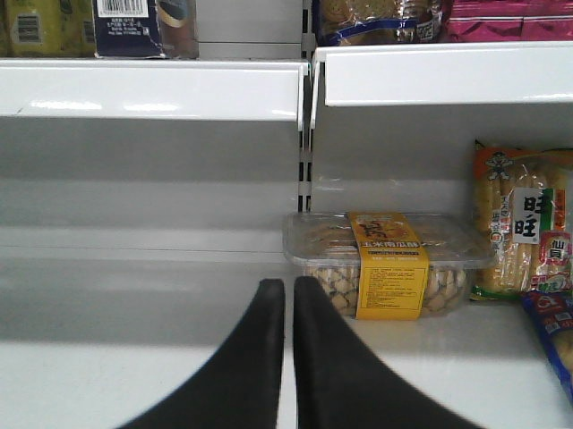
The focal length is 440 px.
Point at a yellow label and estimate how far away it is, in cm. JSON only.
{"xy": [387, 263], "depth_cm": 48.6}
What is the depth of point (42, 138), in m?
0.625
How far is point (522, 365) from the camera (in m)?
0.461
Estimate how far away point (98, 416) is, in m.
0.396
